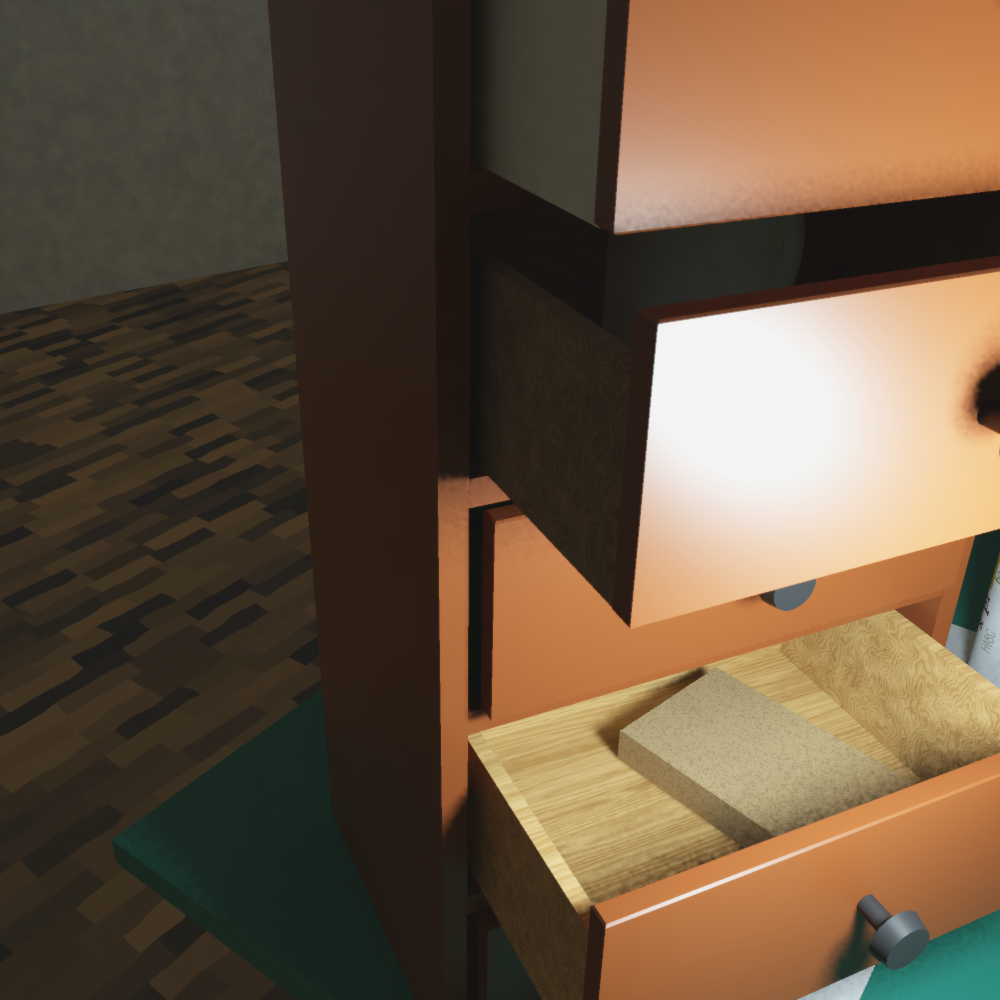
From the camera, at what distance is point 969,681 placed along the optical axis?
59.9cm

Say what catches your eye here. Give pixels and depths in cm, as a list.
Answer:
- box (749, 761): 62.7 cm

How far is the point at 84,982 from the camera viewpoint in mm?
1517

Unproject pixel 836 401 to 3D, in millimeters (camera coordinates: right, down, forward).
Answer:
(108, -32, 352)

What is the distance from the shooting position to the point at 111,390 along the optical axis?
3.252 m

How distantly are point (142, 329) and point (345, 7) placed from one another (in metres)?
3.468

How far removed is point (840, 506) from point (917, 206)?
10.43 inches

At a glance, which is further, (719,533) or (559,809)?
(559,809)

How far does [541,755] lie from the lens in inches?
26.08

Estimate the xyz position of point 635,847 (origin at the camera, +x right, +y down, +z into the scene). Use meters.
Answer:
(0.074, 0.190, 0.601)

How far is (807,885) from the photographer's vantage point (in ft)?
1.567

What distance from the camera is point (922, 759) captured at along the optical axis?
25.41 inches

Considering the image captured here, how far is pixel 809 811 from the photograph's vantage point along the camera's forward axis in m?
0.594

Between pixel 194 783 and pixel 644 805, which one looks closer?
pixel 644 805

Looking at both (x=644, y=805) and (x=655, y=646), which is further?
(x=644, y=805)

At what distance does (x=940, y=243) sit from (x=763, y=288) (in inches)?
5.36

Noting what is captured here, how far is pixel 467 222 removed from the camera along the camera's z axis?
399 millimetres

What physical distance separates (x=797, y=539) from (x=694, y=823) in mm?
295
